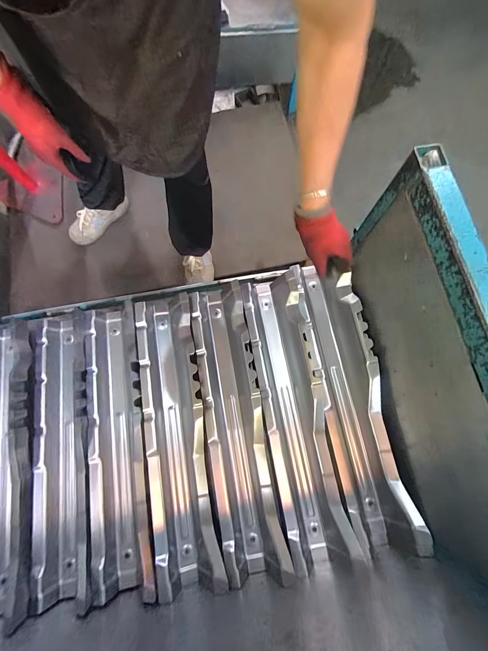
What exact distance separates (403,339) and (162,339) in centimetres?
52.2

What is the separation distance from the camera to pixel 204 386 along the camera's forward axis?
1.949 feet

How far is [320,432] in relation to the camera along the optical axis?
557 millimetres

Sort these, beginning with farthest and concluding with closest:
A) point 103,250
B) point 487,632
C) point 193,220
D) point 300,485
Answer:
point 103,250 → point 193,220 → point 300,485 → point 487,632

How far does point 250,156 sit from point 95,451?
3.880 ft

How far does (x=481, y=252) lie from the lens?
1.100ft

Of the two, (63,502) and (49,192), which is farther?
(49,192)

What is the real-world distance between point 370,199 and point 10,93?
245.9cm

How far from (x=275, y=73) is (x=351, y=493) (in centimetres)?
155.6

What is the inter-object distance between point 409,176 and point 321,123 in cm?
15.9

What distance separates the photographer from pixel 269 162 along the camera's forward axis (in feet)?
3.724

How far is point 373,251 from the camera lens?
20.49 inches

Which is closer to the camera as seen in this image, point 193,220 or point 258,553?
point 258,553

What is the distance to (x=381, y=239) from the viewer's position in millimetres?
488

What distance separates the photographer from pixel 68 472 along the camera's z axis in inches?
23.88

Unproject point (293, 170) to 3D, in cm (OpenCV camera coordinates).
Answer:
(21.2, -65.7, 113.4)

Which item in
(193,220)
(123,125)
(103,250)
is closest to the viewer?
(123,125)

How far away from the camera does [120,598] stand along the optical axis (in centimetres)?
52.2

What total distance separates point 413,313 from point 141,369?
54.5 cm

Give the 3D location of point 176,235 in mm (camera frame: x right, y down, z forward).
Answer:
(-228, -303, 901)

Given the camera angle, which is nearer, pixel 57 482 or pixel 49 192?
pixel 57 482

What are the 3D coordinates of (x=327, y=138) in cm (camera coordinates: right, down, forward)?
(11.1, -24.8, 35.5)

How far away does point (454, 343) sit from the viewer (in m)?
0.366
